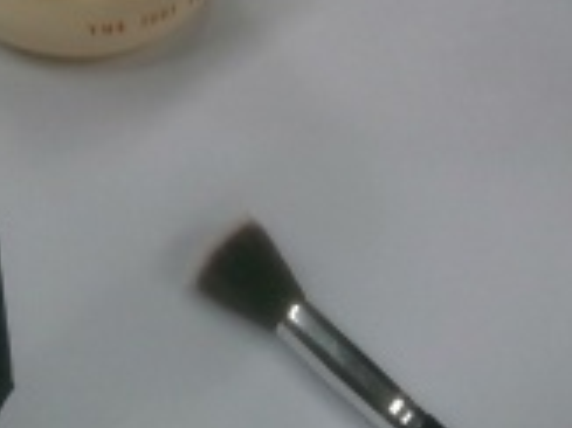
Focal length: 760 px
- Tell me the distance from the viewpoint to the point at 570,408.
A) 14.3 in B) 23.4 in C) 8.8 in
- C
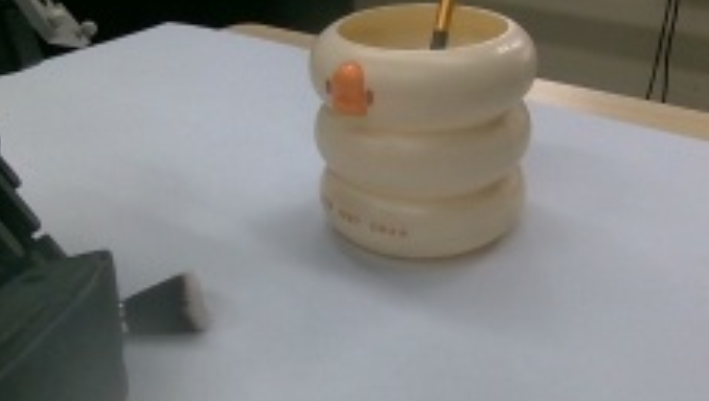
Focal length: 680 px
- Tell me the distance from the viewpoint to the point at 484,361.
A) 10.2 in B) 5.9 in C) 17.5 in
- A
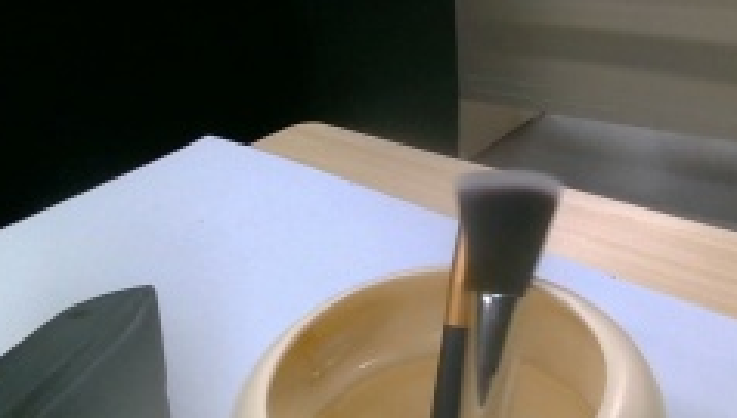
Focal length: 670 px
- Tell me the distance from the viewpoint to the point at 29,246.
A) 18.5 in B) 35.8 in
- A
